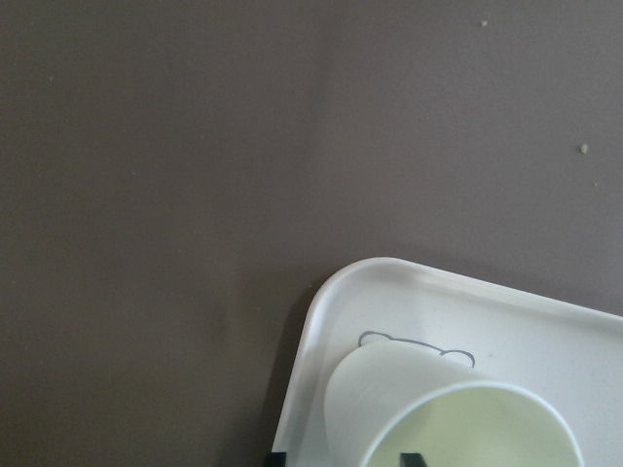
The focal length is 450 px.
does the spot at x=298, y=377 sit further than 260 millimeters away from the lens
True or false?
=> False
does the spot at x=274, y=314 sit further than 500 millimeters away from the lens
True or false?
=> False
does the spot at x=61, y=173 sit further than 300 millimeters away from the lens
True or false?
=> False
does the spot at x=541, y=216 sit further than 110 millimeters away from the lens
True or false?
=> True
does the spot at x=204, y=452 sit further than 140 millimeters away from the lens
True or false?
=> True
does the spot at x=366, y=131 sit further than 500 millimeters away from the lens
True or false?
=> False
